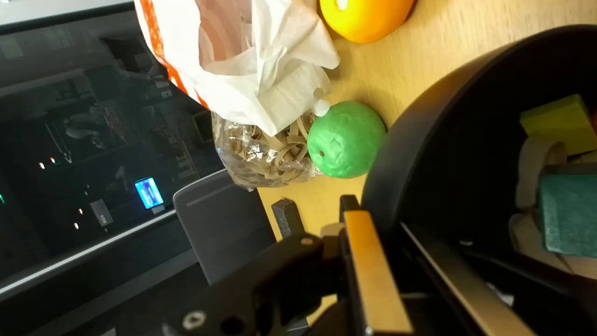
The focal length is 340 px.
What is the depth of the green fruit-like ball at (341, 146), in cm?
35.7
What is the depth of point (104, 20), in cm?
251.3
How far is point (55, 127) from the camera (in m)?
2.807
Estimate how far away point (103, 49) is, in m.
2.676
